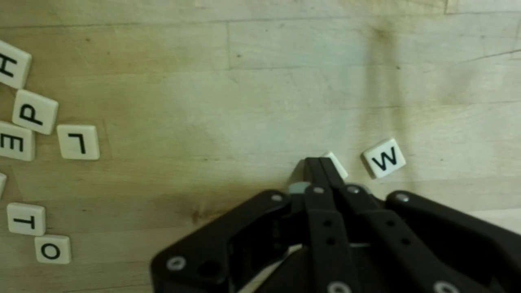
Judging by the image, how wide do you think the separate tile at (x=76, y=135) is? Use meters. Approximately 0.020 meters
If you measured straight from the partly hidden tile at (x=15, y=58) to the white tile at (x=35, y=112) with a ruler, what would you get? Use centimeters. Approximately 2.7 centimeters
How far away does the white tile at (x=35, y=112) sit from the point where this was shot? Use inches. Approximately 6.0 inches
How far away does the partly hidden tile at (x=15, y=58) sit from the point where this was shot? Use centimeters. Approximately 14.4 centimeters
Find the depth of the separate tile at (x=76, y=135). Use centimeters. Approximately 15.8 centimeters
